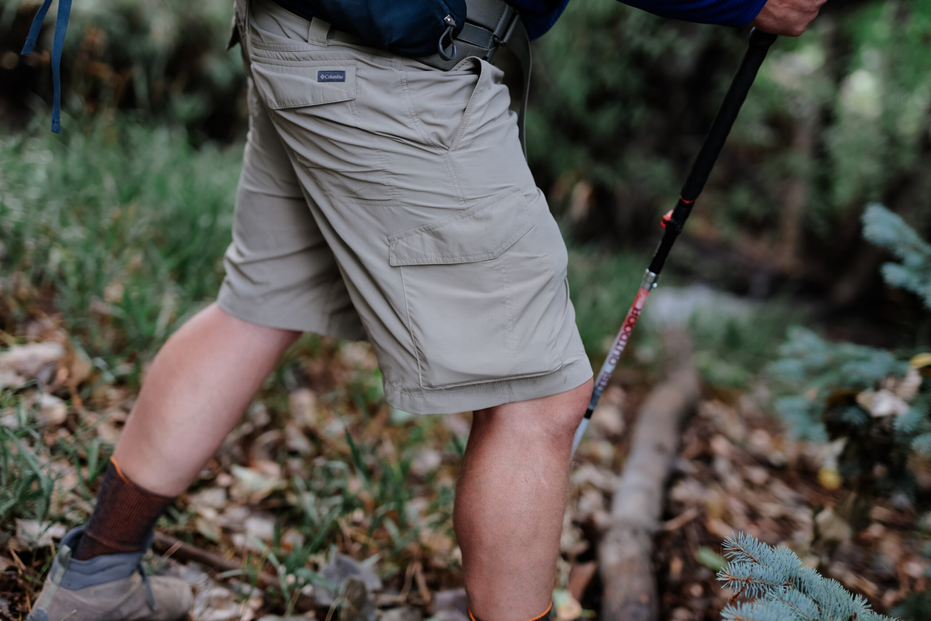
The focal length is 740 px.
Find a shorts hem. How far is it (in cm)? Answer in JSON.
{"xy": [489, 392], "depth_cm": 91.4}
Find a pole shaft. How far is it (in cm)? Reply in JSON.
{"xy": [684, 203], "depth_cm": 105.7}
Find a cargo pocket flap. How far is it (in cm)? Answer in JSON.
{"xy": [464, 234], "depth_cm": 87.6}
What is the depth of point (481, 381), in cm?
90.1
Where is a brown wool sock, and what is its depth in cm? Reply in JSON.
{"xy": [120, 517], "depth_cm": 105.9}
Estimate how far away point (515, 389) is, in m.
0.918
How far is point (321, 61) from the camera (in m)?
0.873
